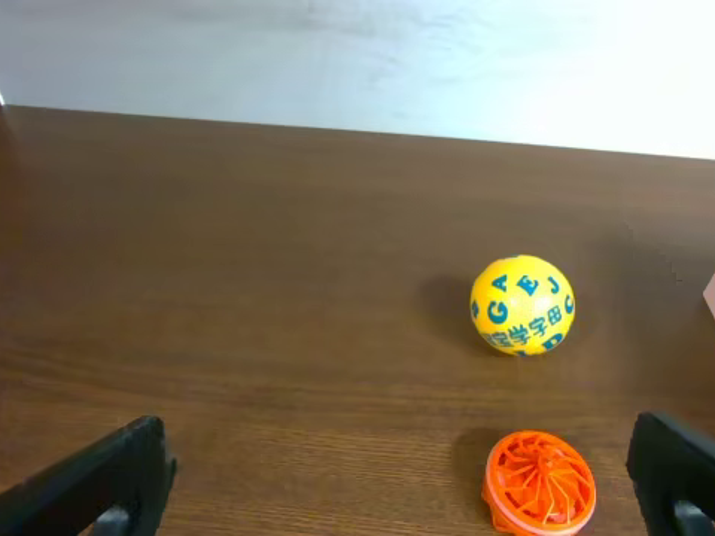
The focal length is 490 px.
The z-distance from the camera to the point at (359, 166) is 53.6 centimetres.
Seen from the camera, the point at (666, 140) lies at a depth of 55.5 centimetres.
In the real scene, the point at (666, 140) and the point at (475, 378) are separated by 45.6 centimetres, point to point.
A string stretched from the point at (280, 137) to the point at (340, 283) would measure 28.8 centimetres.
In camera coordinates, the point at (514, 100) has a depth of 56.0 centimetres.
From the lens, the point at (280, 137) is about 59.7 centimetres away.
The straight-line distance between the point at (514, 100) and the point at (256, 484) is 49.8 centimetres.
Of the point at (256, 484) and the point at (475, 378), the one nearer the lens is the point at (256, 484).
